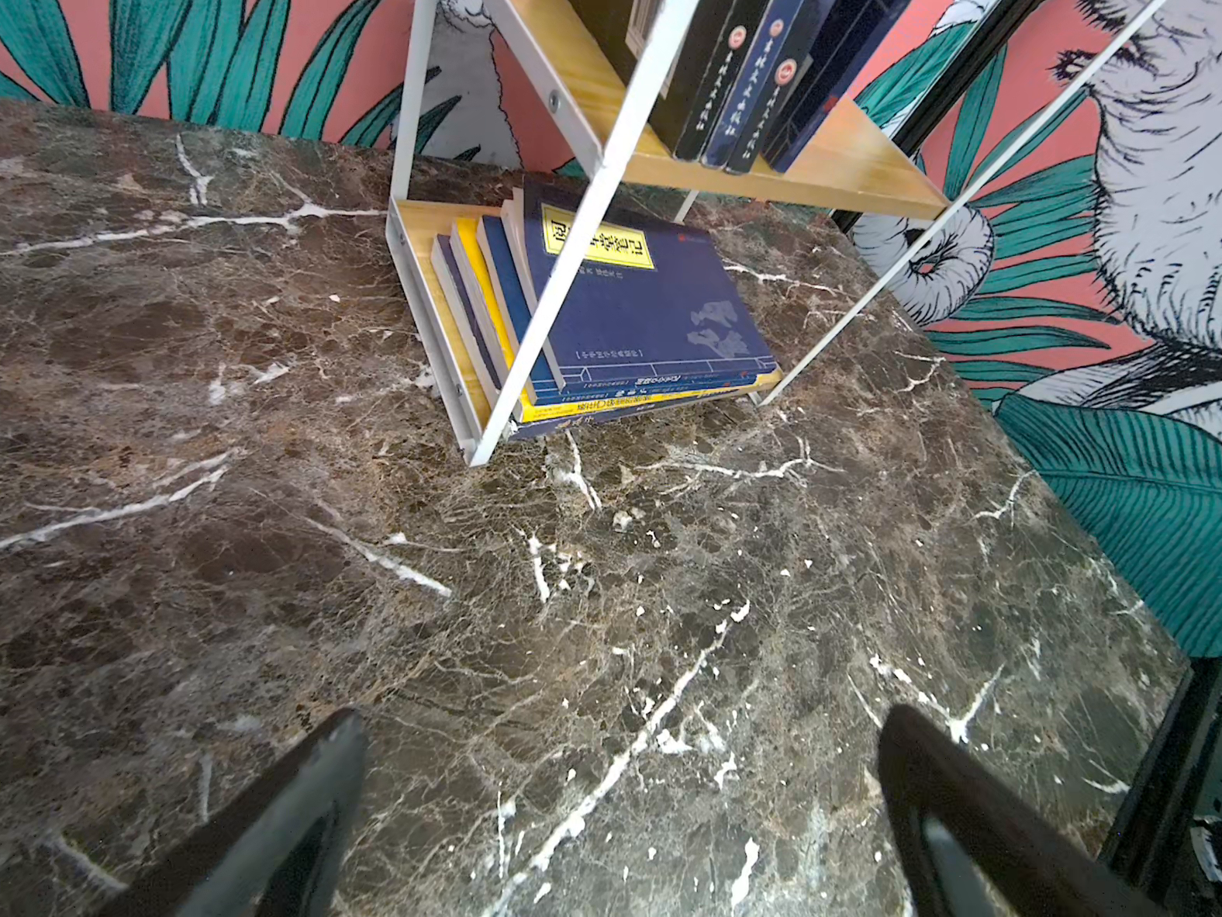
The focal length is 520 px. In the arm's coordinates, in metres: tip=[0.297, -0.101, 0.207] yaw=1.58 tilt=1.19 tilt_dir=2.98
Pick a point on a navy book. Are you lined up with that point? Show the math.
Navy book: pixel (651, 323)
Spot straight below the gripper: (444, 833)
Gap right in the picture ≈ 0.073 m
Gap up in the picture ≈ 0.259 m
Picture right, in the arm's axes = (cos(yaw), sin(yaw)) = (cos(1.58), sin(1.58)) = (-0.009, 1.000)
Picture up, in the arm's axes = (-sin(yaw), cos(yaw)) = (-1.000, -0.009)
Move = gap right × picture right + gap up × picture up = 0.073 × (-0.009, 1.000) + 0.259 × (-1.000, -0.009) = (-0.260, 0.071) m
Target = tip + move = (0.297, -0.101) + (-0.260, 0.071) = (0.037, -0.030) m
Distance to move = √((-0.260)² + 0.071²) = 0.270 m
Lined up (within 0.02 m)? 0.270 ≥ 0.02, so no
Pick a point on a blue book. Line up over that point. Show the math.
Blue book: pixel (548, 395)
Spot straight below the gripper: (444, 833)
Gap right in the picture ≈ 0.010 m
Gap up in the picture ≈ 0.186 m
Picture right, in the arm's axes = (cos(yaw), sin(yaw)) = (cos(1.58), sin(1.58)) = (-0.009, 1.000)
Picture up, in the arm's axes = (-sin(yaw), cos(yaw)) = (-1.000, -0.009)
Move = gap right × picture right + gap up × picture up = 0.010 × (-0.009, 1.000) + 0.186 × (-1.000, -0.009) = (-0.186, 0.008) m
Target = tip + move = (0.297, -0.101) + (-0.186, 0.008) = (0.111, -0.093) m
Distance to move = √((-0.186)² + 0.008²) = 0.186 m
Lined up already (within 0.02 m)? 0.186 ≥ 0.02, so no
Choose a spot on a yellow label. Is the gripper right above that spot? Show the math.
Yellow label: pixel (620, 246)
Spot straight below the gripper: (444, 833)
Gap right in the picture ≈ 0.046 m
Gap up in the picture ≈ 0.314 m
Picture right, in the arm's axes = (cos(yaw), sin(yaw)) = (cos(1.58), sin(1.58)) = (-0.009, 1.000)
Picture up, in the arm's axes = (-sin(yaw), cos(yaw)) = (-1.000, -0.009)
Move = gap right × picture right + gap up × picture up = 0.046 × (-0.009, 1.000) + 0.314 × (-1.000, -0.009) = (-0.314, 0.043) m
Target = tip + move = (0.297, -0.101) + (-0.314, 0.043) = (-0.017, -0.058) m
Distance to move = √((-0.314)² + 0.043²) = 0.317 m
Lined up (within 0.02 m)? 0.317 ≥ 0.02, so no
